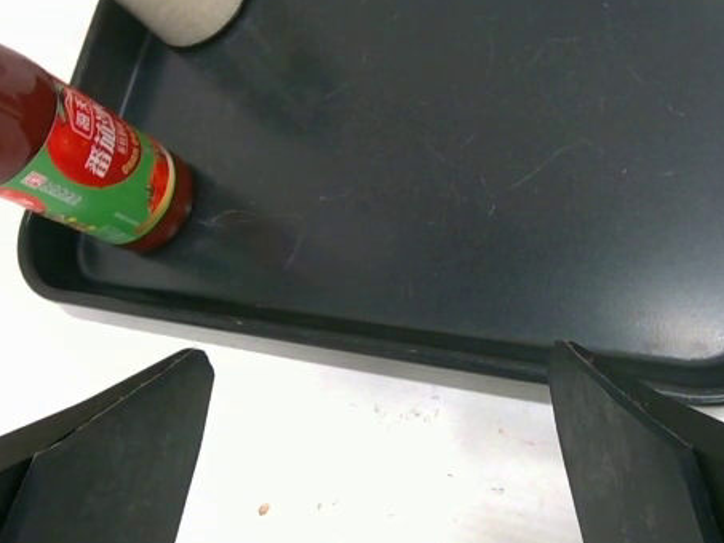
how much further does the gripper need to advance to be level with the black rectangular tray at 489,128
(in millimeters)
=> around 131 mm
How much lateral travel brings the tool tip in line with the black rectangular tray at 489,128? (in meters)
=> 0.043 m to the right
